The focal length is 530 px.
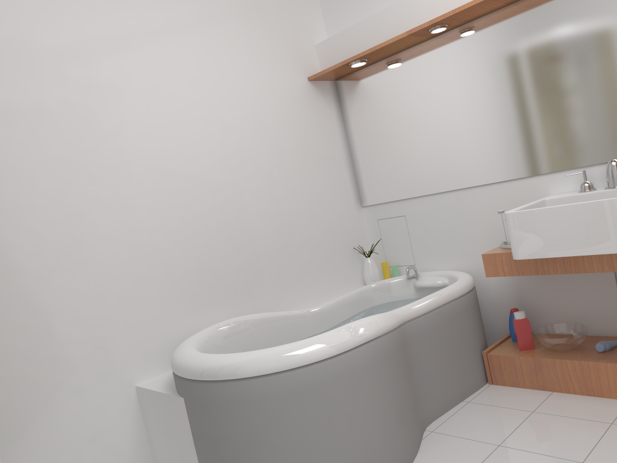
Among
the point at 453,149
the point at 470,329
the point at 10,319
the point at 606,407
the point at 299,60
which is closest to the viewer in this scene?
the point at 10,319

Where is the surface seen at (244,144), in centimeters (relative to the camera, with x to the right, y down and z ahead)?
(-37, -50, 309)

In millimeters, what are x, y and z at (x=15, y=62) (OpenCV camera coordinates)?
(-1263, -728, 2302)

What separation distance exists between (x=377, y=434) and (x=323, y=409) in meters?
0.27

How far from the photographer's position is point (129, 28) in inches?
105

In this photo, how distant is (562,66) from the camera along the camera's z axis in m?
2.62

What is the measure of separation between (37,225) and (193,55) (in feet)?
4.09

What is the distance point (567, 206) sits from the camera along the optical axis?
2.21 metres

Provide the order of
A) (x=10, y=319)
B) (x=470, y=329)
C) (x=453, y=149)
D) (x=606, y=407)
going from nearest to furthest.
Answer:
(x=10, y=319) < (x=606, y=407) < (x=470, y=329) < (x=453, y=149)

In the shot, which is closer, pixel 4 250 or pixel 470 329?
pixel 4 250

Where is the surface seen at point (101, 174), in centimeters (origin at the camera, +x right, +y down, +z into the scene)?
(-97, -27, 251)

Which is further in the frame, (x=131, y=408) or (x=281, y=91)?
(x=281, y=91)

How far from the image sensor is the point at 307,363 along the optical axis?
1.96 m

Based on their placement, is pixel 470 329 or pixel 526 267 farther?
pixel 470 329

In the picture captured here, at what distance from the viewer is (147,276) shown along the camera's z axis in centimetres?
261

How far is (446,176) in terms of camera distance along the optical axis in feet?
10.5

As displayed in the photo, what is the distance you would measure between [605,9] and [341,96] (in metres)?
1.66

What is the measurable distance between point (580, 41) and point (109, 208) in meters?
2.37

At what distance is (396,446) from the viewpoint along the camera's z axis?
2.15 m

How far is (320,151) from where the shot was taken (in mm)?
3499

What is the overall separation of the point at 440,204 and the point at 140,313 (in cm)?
185

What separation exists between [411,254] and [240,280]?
3.90 feet

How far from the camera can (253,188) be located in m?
3.10
